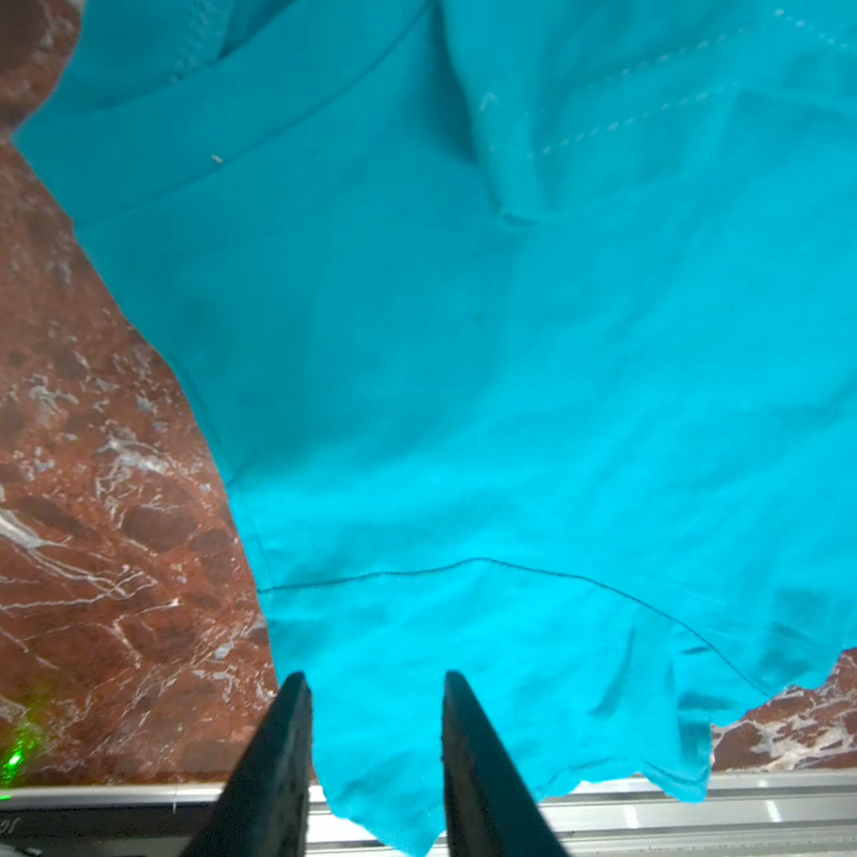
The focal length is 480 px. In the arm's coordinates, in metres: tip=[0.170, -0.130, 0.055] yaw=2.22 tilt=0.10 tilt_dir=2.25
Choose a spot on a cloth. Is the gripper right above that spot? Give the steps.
Cloth: at (588, 293)
Going straight down, the gripper lands at: (352, 541)
Error right in the image ≈ 0.057 m
Error up in the image ≈ 0.063 m
Image right, in the arm's axes = (cos(yaw), sin(yaw)) = (cos(2.22), sin(2.22)) = (-0.605, 0.797)
Image up, in the arm's axes = (-sin(yaw), cos(yaw)) = (-0.797, -0.605)
Move = error right × image right + error up × image up = 0.057 × (-0.605, 0.797) + 0.063 × (-0.797, -0.605) = (-0.085, 0.007) m
Goal = tip + move = (0.170, -0.130) + (-0.085, 0.007) = (0.085, -0.123) m
Length of the move = √((-0.085)² + 0.007²) = 0.085 m
Lined up (within 0.02 m)? 0.085 ≥ 0.02, so no
